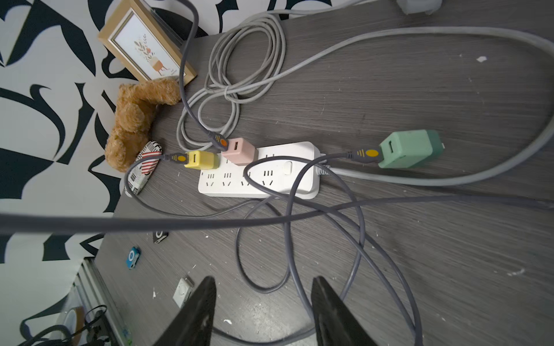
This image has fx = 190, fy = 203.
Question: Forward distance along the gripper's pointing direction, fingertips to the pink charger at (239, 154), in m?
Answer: The pink charger at (239, 154): 0.202 m.

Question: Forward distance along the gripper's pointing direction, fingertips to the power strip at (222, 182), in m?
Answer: The power strip at (222, 182): 0.240 m.

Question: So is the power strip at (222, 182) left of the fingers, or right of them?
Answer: left

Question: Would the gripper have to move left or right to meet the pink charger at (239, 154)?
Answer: Looks like left.

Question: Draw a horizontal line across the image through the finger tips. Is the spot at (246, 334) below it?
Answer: Yes.

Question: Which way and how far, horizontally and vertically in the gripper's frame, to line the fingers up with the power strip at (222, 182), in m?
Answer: You'd move 0.082 m left and 0.077 m down.

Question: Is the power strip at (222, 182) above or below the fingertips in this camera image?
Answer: The power strip at (222, 182) appears above the fingertips in the camera image.

